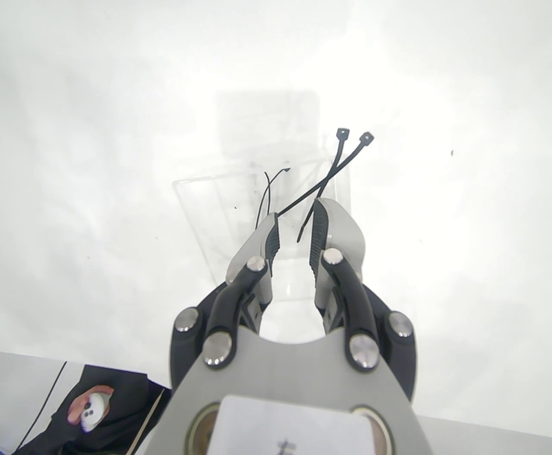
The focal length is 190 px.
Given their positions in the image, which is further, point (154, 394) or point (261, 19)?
point (154, 394)

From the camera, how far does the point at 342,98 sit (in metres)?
0.116

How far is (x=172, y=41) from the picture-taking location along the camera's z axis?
109 millimetres

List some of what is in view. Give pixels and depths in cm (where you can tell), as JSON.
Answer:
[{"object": "clear plastic tray", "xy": [215, 214]}, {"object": "white table", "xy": [85, 128], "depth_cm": 13.1}]

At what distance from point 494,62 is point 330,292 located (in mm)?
153

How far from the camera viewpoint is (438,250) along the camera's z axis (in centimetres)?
15.6

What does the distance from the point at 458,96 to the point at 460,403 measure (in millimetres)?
351

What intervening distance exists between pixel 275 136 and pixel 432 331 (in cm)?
23.7

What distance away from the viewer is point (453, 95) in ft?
0.370

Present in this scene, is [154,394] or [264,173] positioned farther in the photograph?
[154,394]

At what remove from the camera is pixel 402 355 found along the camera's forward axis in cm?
6.1

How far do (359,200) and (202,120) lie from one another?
0.398ft

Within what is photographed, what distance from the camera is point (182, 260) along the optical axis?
0.568 feet

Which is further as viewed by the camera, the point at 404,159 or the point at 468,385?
the point at 468,385

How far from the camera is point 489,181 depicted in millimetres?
132

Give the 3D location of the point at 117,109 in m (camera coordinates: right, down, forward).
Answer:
(-0.114, -0.067, 0.125)

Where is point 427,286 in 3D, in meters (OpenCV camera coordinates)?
(0.120, 0.066, 0.171)

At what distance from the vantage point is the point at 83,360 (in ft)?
0.809
